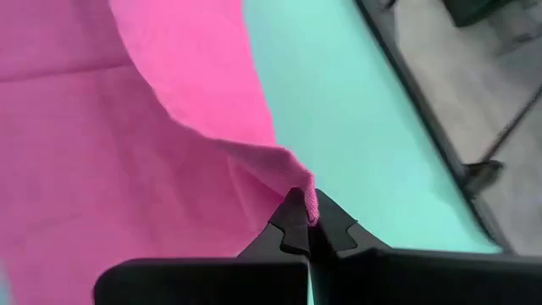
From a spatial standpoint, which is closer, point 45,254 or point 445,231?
point 45,254

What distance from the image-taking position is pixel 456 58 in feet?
6.65

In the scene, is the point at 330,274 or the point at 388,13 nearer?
the point at 330,274

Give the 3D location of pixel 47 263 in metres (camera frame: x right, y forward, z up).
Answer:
(-0.183, 0.216, -0.088)

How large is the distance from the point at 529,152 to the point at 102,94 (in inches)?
112.94

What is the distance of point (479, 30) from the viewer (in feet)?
7.48

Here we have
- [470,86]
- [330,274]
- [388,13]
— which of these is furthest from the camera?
[470,86]

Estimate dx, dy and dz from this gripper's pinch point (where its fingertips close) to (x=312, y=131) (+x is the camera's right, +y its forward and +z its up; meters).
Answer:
(0.038, 0.255, 0.047)

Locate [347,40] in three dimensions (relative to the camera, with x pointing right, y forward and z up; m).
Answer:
(0.118, 0.445, 0.185)

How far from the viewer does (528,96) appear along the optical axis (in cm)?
235.5

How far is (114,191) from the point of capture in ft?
0.81

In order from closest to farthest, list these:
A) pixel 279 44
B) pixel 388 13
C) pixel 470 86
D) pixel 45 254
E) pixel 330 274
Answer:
pixel 330 274
pixel 45 254
pixel 279 44
pixel 388 13
pixel 470 86

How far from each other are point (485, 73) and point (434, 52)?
0.60 m

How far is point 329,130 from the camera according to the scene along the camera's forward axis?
377 mm

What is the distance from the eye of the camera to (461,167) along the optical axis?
0.46 m

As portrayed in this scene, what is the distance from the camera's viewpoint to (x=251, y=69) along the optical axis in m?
0.34

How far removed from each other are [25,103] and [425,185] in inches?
20.00

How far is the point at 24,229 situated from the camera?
21.6 centimetres

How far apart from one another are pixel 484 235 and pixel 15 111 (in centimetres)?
65.6

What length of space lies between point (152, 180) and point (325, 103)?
0.816 feet

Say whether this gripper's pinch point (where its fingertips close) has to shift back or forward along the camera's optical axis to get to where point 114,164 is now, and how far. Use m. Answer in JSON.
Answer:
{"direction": "forward", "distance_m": 0.142}

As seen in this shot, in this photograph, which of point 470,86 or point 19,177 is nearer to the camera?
point 19,177

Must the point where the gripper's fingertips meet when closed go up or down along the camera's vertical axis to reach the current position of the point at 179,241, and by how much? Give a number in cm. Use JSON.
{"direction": "down", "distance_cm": 6.3}

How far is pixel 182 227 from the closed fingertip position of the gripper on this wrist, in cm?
18.4

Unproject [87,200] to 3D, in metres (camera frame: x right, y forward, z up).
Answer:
(-0.165, 0.237, -0.042)

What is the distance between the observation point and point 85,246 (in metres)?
0.23

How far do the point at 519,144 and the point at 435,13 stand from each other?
47.40 inches
